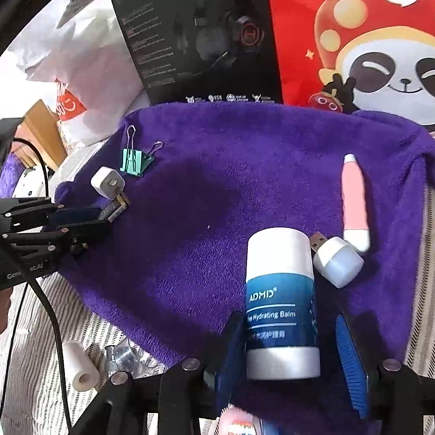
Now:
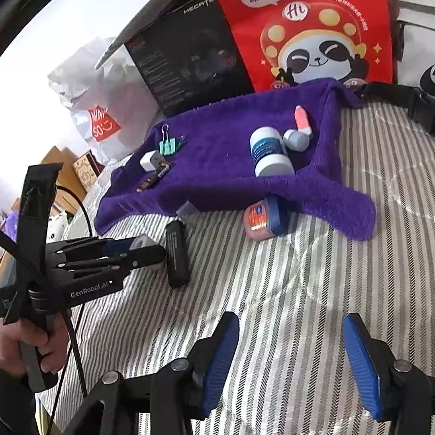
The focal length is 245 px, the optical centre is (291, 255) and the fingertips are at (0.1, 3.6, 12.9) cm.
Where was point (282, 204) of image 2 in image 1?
[285, 429]
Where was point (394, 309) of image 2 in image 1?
out of view
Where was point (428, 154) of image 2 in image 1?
out of view
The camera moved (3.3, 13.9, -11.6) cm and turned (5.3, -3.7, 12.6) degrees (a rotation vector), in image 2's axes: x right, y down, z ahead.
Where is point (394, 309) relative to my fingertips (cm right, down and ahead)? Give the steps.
Same point in image 1: out of view, so can't triangulate
Estimated depth ≈ 15.7 cm
Right of the camera ≈ 7.2 cm
Down from the camera ≈ 3.8 cm
Offset = (right, down, depth) - fingertips = (7.2, 3.8, 15.7) - (0.1, 3.6, 12.9) = (7.1, 0.2, 2.8) cm
Between the fingers? no
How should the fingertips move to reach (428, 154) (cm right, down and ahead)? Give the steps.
Same point in image 1: out of view, so can't triangulate
Estimated depth ≈ 22.3 cm
Right of the camera ≈ 15.0 cm
Down from the camera ≈ -11.1 cm
Offset = (right, down, depth) - fingertips = (15.0, -11.1, 22.3) - (0.1, 3.6, 12.9) = (14.9, -14.7, 9.4) cm
Between the fingers? no
